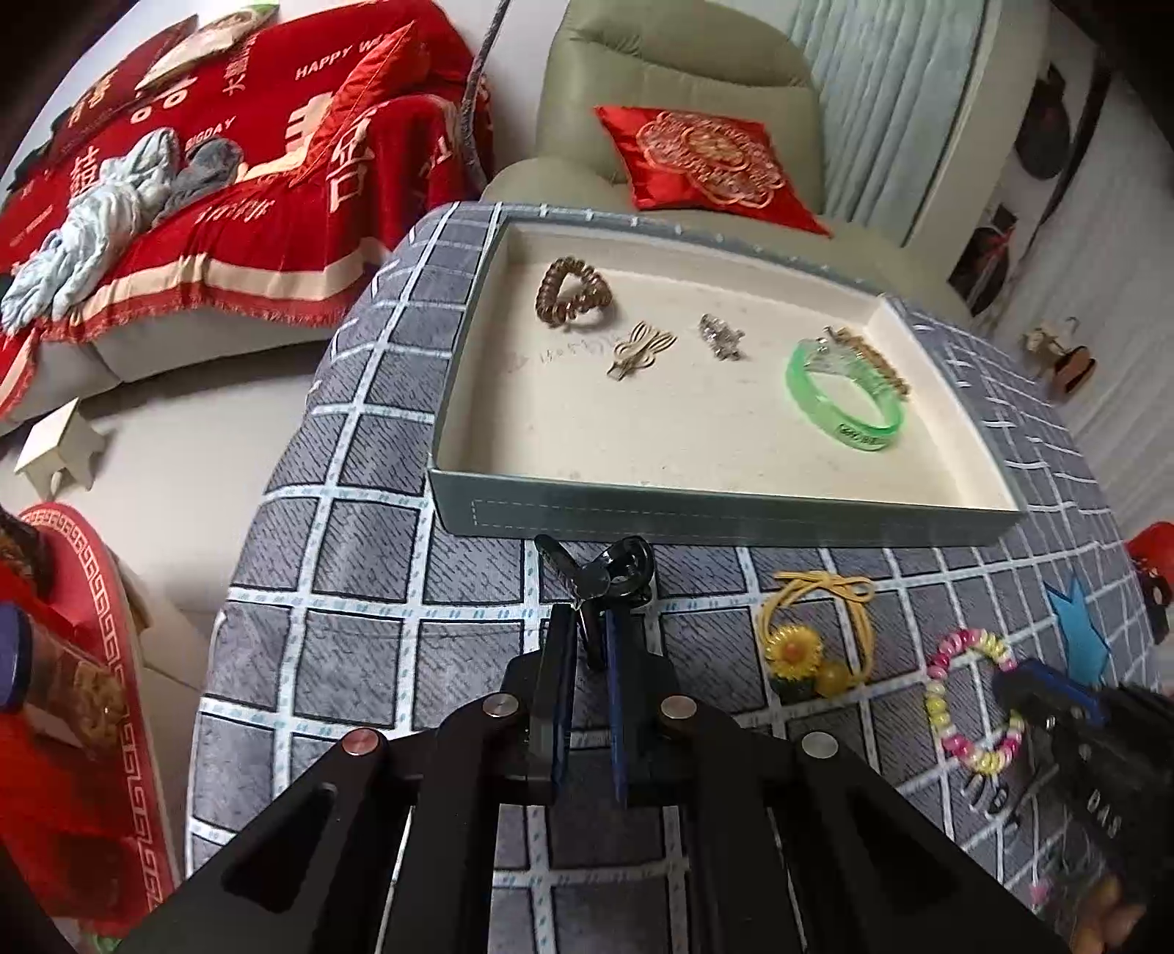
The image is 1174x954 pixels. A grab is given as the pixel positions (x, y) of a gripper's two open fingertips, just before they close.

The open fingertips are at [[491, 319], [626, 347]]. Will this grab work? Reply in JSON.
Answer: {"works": false, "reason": "misses"}

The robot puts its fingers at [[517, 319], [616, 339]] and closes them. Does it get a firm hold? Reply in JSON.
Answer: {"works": false, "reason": "slips"}

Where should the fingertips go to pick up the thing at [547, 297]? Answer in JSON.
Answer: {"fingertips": [[523, 289], [626, 310]]}

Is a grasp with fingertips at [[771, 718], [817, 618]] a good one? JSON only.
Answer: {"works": true}

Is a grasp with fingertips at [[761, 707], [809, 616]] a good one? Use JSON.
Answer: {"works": true}

